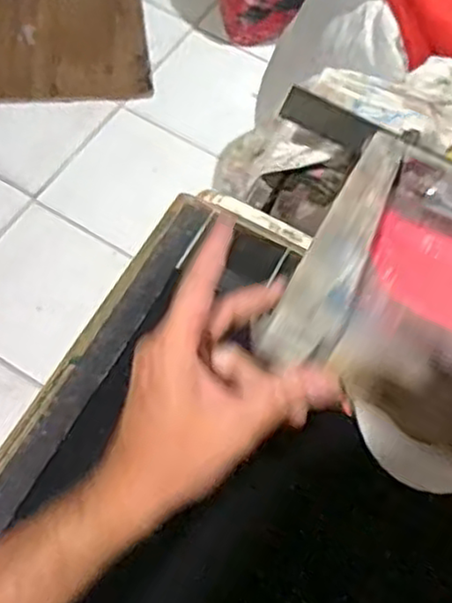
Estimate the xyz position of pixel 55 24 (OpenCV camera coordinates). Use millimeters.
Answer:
(-512, -819, 2053)

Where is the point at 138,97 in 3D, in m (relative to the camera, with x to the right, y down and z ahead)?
(-0.254, -0.574, 1.986)

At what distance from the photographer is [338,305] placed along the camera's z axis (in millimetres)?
411

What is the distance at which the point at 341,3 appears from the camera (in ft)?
4.848

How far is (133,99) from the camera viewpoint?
198.0 cm

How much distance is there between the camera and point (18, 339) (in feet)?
5.404

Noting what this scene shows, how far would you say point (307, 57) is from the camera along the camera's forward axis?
152.3cm

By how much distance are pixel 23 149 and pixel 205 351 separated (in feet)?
5.215

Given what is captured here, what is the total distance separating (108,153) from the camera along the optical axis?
187.9 cm

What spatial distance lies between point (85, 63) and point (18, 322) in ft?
2.652

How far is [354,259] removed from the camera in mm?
472

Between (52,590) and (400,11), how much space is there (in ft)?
4.023

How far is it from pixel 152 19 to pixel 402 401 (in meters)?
1.995

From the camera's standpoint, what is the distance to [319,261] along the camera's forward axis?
44.4 cm

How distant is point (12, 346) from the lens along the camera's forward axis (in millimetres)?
1645

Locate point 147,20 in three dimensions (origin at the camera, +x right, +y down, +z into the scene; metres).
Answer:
(-0.245, -0.842, 2.129)

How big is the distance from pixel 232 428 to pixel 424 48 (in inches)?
41.70
